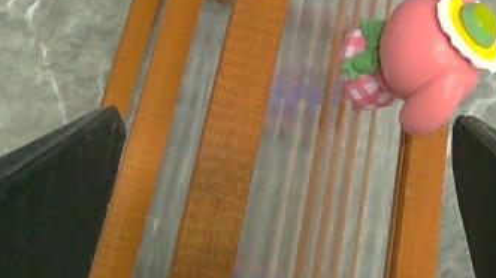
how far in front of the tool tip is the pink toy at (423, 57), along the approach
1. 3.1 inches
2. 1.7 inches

2

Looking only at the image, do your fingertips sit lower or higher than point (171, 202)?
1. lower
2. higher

2

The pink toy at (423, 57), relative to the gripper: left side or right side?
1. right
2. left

1

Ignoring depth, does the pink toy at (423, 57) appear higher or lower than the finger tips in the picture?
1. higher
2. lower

1

